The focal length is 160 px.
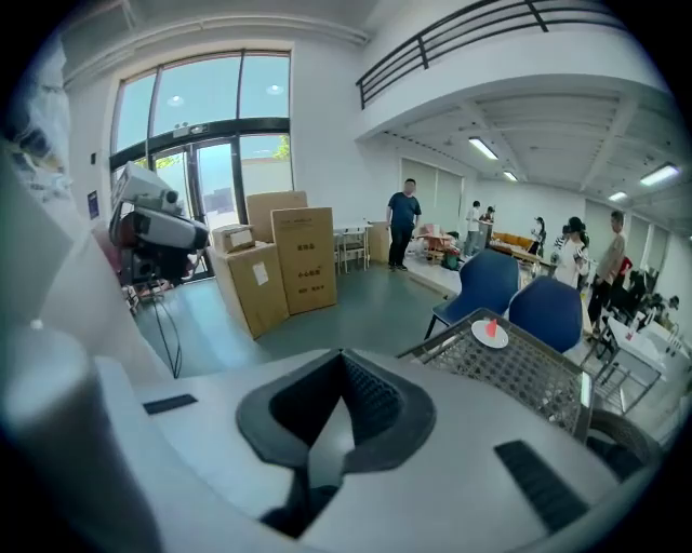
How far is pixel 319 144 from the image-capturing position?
249.6cm

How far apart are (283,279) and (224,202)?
83.84 inches

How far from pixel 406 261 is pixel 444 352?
3.41m

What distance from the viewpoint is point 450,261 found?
11.010 ft

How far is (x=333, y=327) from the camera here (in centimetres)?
157.3

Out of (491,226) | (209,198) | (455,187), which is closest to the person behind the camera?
(209,198)

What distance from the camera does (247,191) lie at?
247.7cm

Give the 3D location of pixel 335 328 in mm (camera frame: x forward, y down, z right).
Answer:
(1565, 566, -92)

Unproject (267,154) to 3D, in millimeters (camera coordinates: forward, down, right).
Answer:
(2390, -2106, -1388)

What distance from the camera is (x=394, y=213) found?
2.77 meters

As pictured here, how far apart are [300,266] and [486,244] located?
5.19 metres

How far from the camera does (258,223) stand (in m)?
1.81

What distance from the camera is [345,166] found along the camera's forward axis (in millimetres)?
2851

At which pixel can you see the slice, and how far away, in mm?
(489,327), 487 mm

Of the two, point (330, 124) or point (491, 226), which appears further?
point (491, 226)

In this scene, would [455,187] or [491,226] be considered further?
[455,187]

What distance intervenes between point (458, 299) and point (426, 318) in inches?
25.27

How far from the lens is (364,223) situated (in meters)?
2.96
